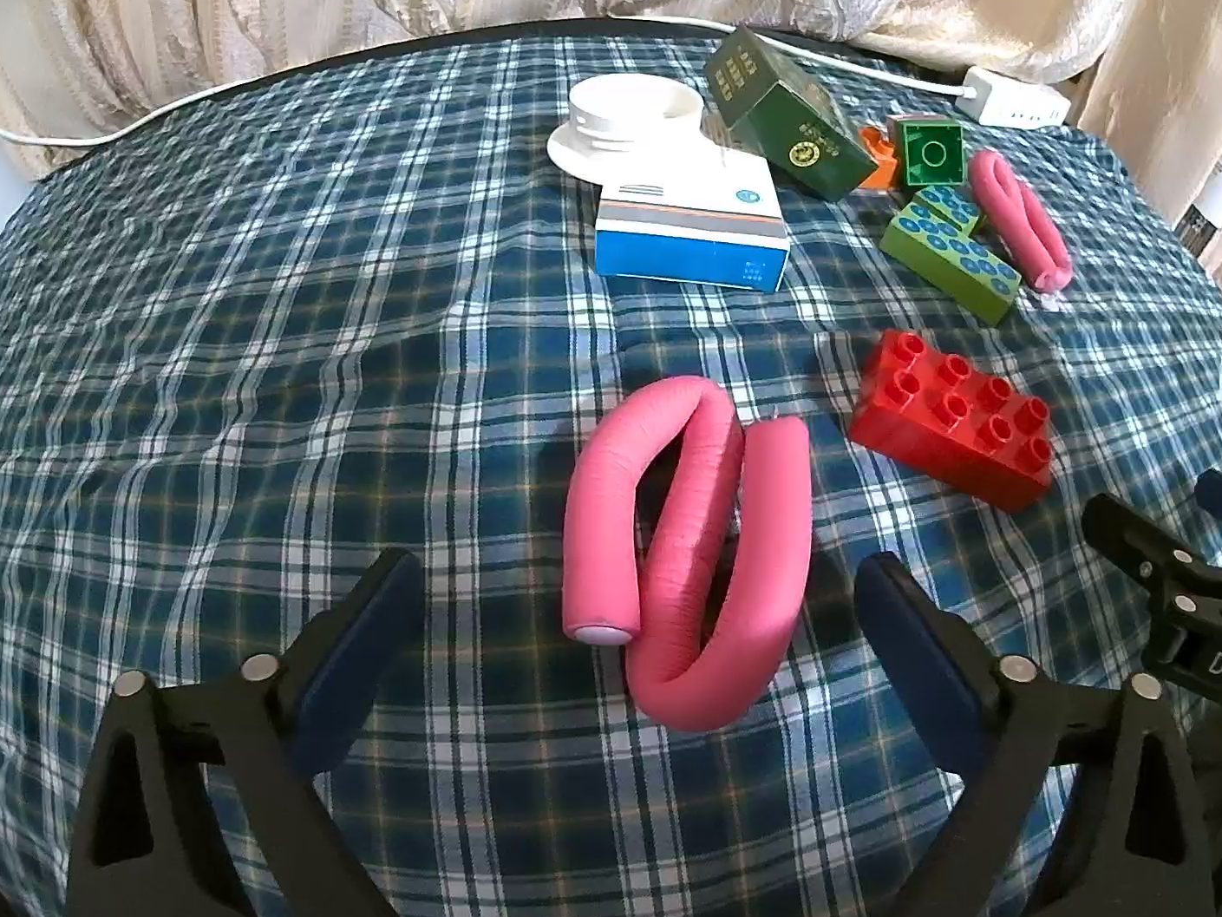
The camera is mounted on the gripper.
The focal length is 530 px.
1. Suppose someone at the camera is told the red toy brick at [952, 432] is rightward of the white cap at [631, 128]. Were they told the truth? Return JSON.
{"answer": "yes"}
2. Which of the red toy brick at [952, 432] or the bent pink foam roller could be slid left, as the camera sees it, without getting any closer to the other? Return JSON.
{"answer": "the bent pink foam roller"}
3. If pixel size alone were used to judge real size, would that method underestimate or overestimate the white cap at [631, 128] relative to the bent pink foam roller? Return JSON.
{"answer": "underestimate"}
